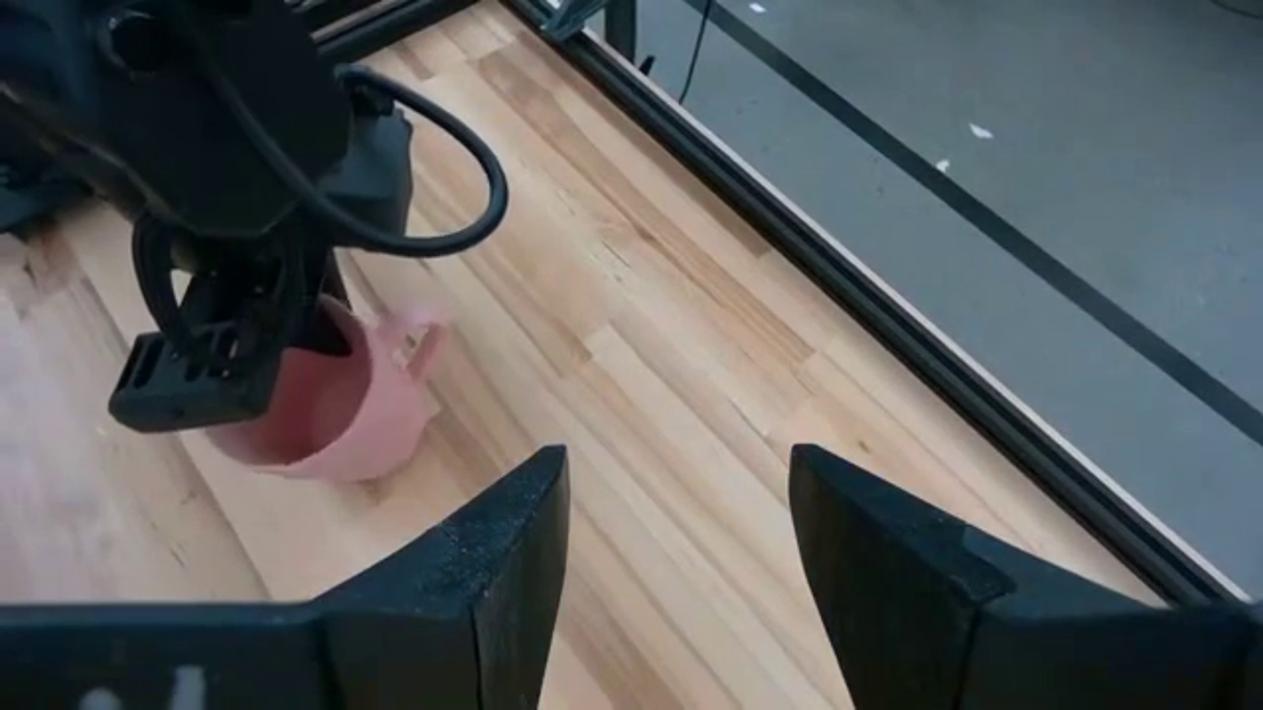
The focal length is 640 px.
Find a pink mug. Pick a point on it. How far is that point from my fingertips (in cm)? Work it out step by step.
Where the fingertips would meet: at (690, 469), depth ≈ 10.9 cm
Pink mug: at (330, 415), depth ≈ 36.0 cm
Ahead = object depth − fingertip depth = 36.0 − 10.9 = 25.1 cm
Right of the fingertips ≈ -17.7 cm
Down from the fingertips ≈ 1.2 cm
Distance = √(ahead² + right² + down²) = √(25.1² + (-17.7)² + 1.2²) = 30.7 cm
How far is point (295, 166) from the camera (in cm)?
18.7
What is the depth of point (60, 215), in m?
0.458
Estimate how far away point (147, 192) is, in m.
0.166
